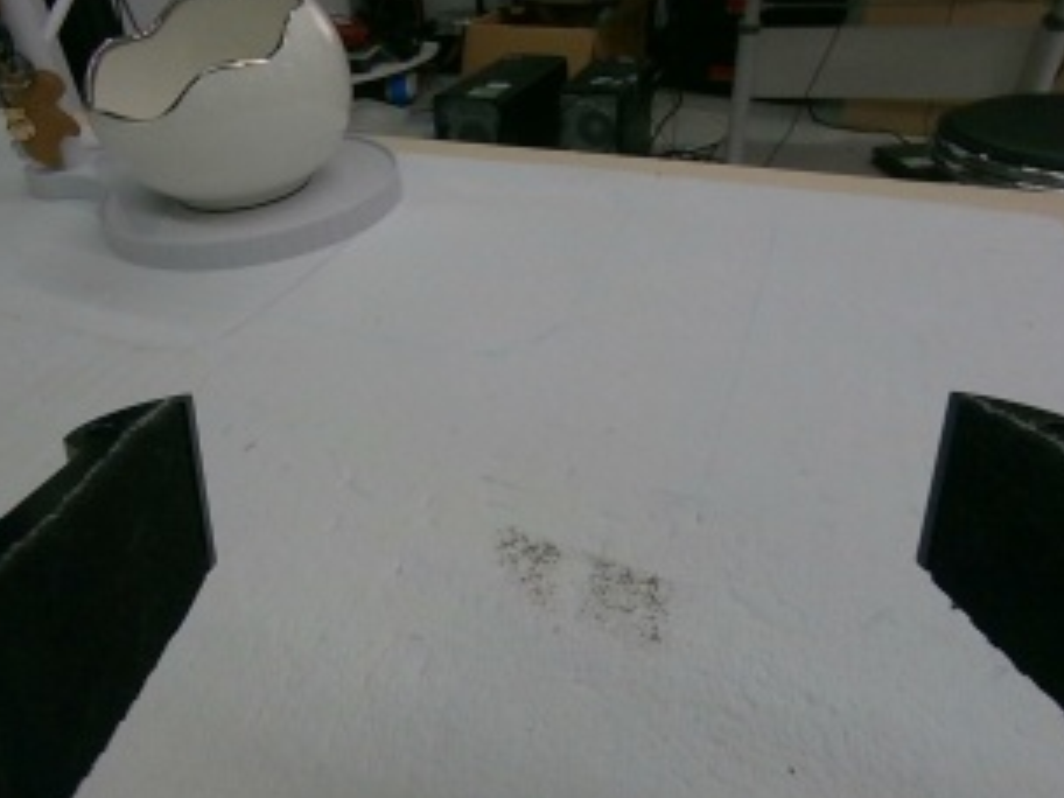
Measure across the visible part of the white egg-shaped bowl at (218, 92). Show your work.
Real size ~ 12.6 cm
Opposite edges: (109, 157), (337, 42)
Apparent size = sqrt((337 - 109)**2 + (157 - 42)**2) = 255 px
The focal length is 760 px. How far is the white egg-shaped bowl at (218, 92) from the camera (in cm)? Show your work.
Distance = focal length * real size / apparent size = 760 * 12.6 / 255 = 37.6 cm
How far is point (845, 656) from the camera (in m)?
0.18
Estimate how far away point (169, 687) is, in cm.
18.8
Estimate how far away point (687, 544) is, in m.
0.21
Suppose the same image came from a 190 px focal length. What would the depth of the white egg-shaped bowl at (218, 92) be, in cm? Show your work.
Distance = focal length * real size / apparent size = 190 * 12.6 / 255 = 9.4 cm
